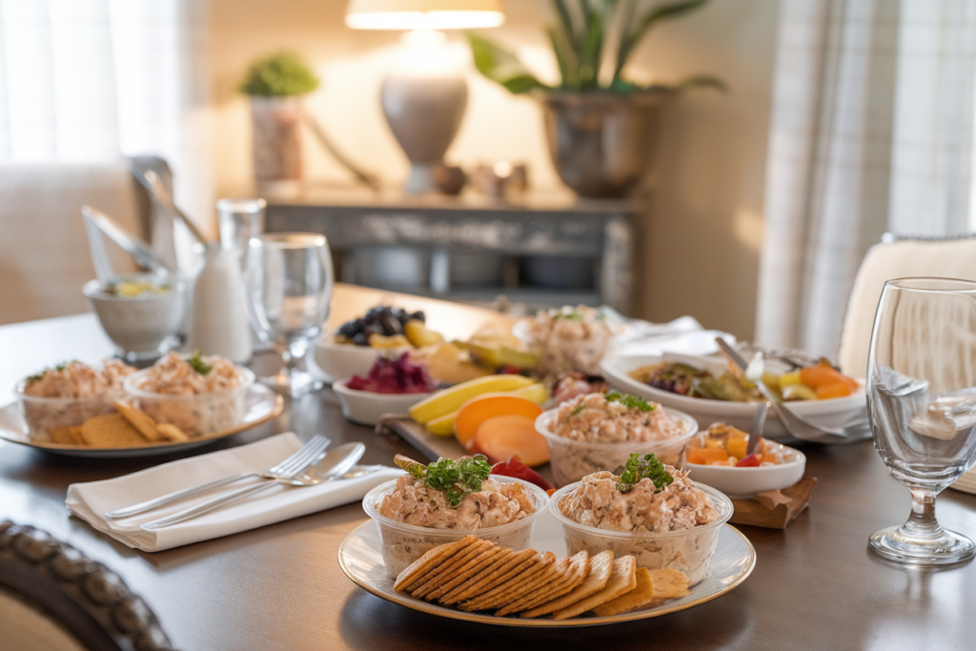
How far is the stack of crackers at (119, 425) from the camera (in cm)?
111.0
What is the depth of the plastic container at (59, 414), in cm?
111.8
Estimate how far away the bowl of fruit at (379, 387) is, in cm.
128.0
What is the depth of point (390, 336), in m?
1.43
